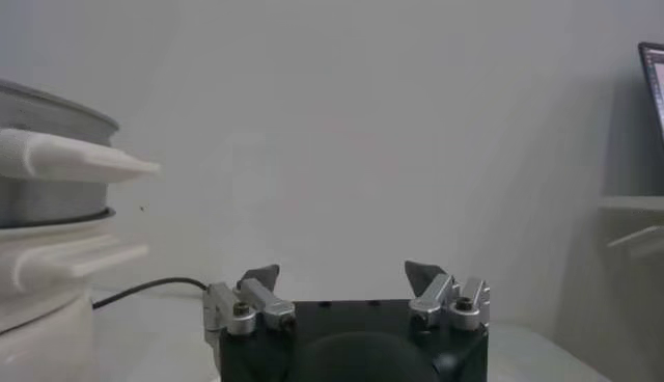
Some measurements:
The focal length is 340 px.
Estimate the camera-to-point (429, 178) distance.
533 mm
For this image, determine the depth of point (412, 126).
528 mm
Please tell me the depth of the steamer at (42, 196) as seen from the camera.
185 mm
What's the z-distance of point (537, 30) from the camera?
536 mm
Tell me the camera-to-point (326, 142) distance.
520 mm
